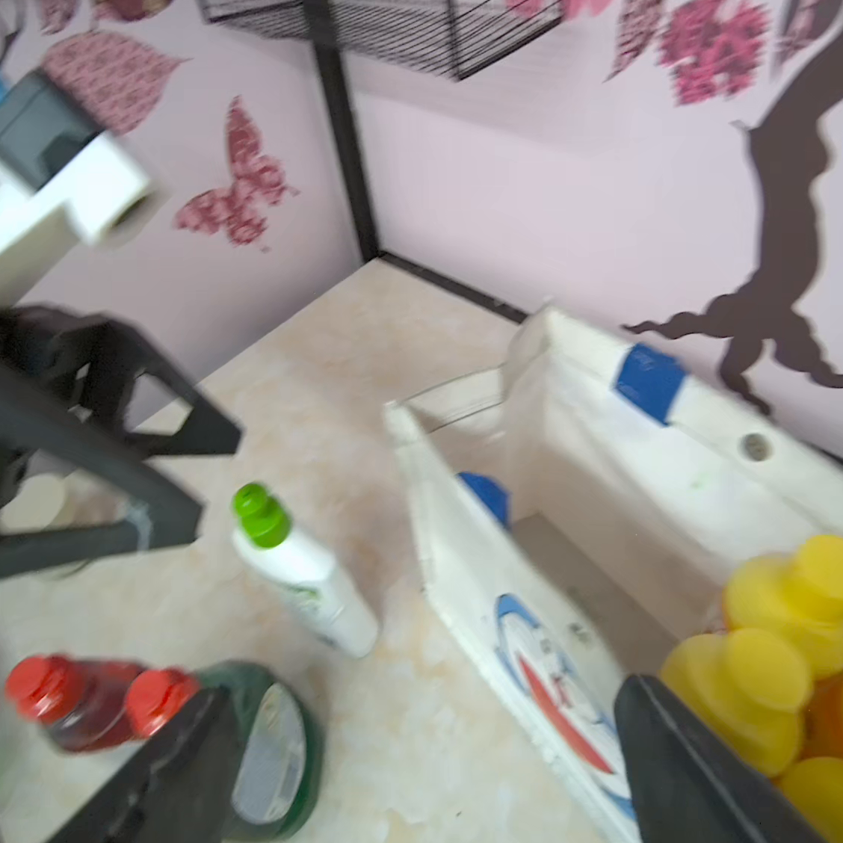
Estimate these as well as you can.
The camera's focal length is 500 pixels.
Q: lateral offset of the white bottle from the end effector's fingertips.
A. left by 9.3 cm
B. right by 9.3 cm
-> A
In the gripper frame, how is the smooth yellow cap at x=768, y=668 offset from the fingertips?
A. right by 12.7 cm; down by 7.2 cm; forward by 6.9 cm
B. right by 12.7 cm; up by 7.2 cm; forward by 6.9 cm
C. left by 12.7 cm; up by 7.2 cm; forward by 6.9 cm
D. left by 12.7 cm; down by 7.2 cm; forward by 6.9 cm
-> A
